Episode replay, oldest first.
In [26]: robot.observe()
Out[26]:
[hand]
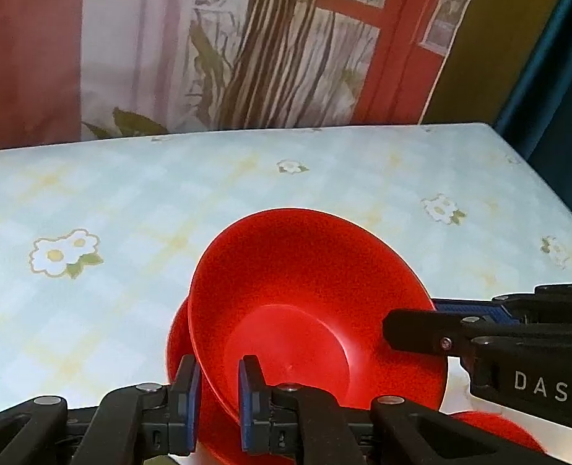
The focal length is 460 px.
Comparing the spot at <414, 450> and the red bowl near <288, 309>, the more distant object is the red bowl near <288, 309>.
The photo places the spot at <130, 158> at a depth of 32.7 centimeters.
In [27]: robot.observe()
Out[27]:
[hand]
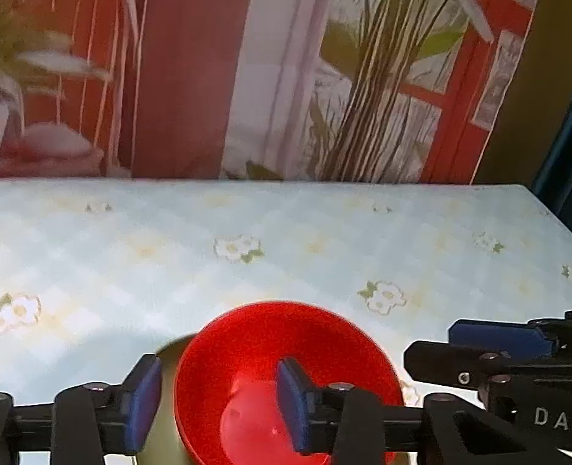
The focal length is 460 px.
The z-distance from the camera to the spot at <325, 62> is 49.8 centimeters.
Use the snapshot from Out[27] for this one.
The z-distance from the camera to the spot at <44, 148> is 47.2 centimeters.
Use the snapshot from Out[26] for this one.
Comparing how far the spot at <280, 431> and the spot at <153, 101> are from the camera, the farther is the spot at <153, 101>.
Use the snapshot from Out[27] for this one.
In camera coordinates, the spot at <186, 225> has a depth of 41.4 centimeters.
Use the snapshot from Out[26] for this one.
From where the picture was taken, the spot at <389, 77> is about 46.5 centimeters away.
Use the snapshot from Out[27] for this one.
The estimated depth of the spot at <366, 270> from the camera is 41.4 centimeters.
